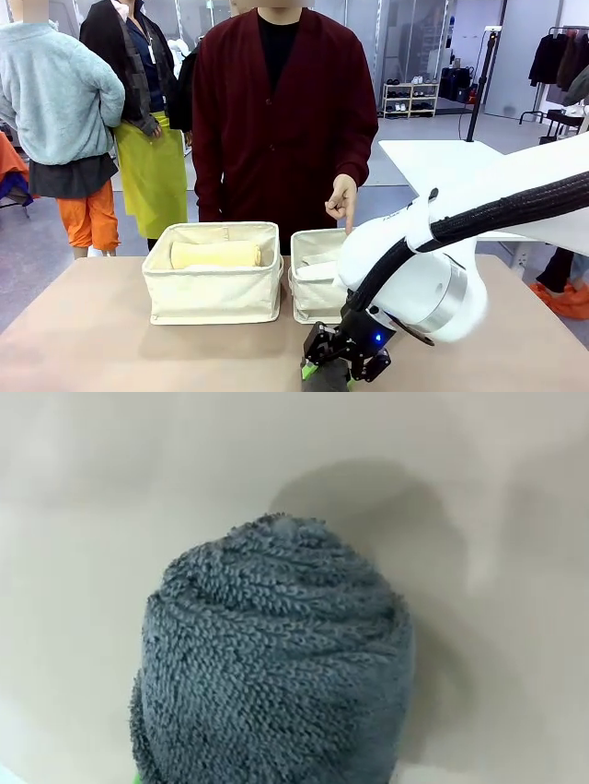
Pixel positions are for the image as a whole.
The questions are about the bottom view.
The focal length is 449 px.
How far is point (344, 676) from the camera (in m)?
0.090
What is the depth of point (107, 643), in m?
0.211
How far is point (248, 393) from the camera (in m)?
0.135
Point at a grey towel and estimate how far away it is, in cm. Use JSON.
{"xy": [276, 722], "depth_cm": 9.1}
